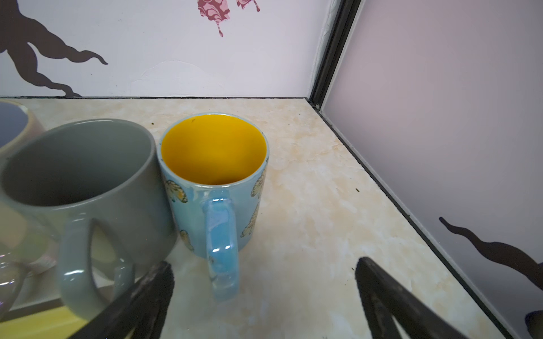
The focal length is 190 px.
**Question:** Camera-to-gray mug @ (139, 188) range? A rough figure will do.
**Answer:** roughly 0.12 m

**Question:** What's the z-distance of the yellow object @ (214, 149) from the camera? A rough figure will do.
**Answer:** roughly 0.19 m

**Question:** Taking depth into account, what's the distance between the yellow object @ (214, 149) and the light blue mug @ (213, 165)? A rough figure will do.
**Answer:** roughly 0.02 m

